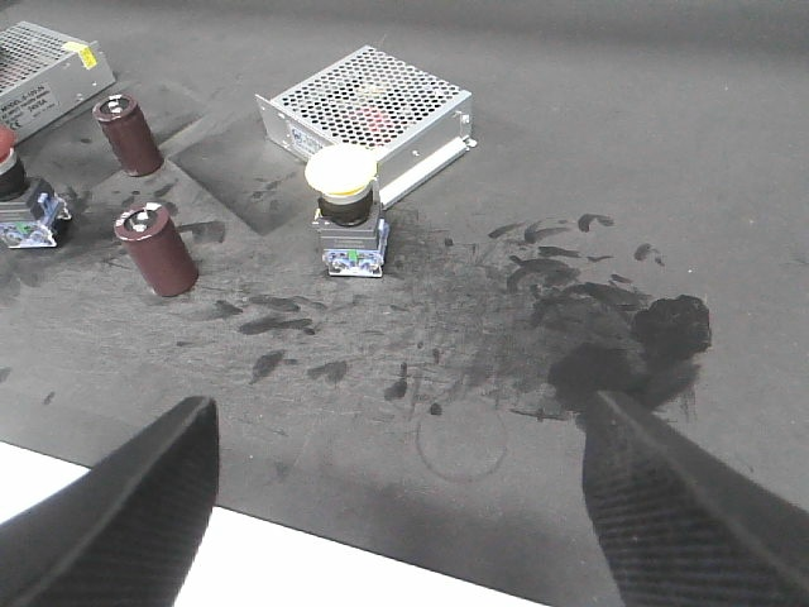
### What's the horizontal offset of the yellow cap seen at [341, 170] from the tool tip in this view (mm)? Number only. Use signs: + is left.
31

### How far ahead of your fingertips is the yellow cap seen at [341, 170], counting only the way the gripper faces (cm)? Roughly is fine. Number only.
23

